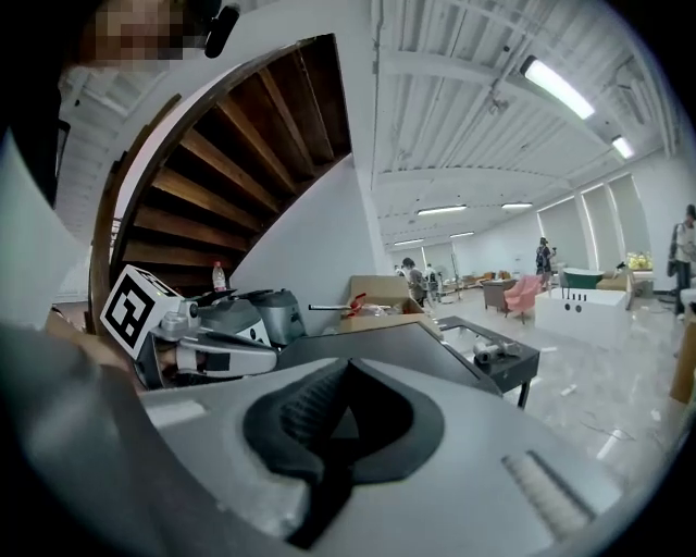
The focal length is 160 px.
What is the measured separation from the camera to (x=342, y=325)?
3.124ft

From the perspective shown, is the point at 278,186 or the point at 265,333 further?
the point at 278,186

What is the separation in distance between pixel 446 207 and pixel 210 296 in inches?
162.11

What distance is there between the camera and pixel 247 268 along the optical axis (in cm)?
174.8

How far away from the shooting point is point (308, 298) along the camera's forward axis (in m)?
1.75

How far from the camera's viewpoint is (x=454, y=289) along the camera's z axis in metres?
5.23

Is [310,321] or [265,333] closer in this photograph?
[265,333]

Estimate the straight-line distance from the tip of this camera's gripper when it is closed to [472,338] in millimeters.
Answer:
1273

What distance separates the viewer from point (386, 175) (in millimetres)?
2236

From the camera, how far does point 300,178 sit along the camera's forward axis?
63.13 inches

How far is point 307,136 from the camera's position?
1.19m

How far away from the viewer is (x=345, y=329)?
2.975 feet

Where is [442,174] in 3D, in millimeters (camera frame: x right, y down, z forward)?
(1553, -1692, 2211)

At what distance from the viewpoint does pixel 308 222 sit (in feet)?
5.65

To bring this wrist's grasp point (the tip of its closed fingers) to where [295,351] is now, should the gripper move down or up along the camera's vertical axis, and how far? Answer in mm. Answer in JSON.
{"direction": "down", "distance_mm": 238}

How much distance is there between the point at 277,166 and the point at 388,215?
11.188 feet

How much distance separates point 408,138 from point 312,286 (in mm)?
2101

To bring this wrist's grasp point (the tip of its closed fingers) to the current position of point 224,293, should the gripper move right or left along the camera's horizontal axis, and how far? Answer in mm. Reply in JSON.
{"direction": "left", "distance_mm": 543}

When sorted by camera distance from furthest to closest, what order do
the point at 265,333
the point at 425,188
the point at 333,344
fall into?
the point at 425,188 → the point at 265,333 → the point at 333,344

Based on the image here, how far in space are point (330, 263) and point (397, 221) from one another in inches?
129.75

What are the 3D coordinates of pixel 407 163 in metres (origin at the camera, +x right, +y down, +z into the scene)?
(0.883, -1.681, 2.056)

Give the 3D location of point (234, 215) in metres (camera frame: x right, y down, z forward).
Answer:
(-1.012, -0.552, 1.247)

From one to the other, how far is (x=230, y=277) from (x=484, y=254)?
695.5 cm

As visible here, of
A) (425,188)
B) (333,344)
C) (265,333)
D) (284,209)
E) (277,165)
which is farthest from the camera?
(425,188)

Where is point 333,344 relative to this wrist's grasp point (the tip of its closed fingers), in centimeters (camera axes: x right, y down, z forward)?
(-4.9, 21.2, 51.6)

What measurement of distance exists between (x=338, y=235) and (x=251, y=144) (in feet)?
3.77

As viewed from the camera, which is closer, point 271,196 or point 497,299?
point 271,196
